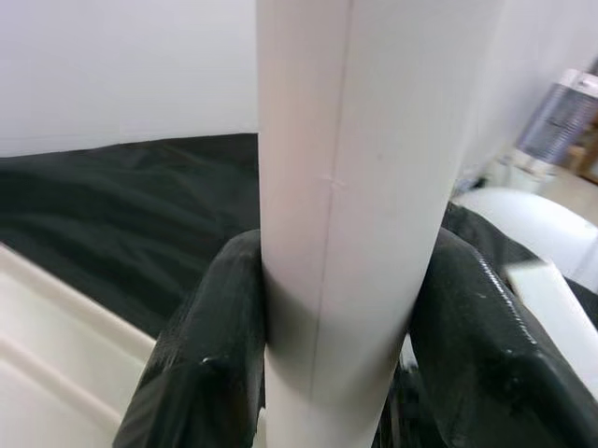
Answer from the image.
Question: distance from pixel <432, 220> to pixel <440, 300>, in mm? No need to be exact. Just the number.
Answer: 14

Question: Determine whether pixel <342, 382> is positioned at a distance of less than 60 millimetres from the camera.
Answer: no

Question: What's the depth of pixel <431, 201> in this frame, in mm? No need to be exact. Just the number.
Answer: 62

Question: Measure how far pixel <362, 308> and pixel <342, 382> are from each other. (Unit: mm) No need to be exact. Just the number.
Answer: 21

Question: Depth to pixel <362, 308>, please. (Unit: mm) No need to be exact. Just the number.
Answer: 68

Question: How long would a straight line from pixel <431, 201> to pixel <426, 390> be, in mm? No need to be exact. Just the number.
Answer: 36

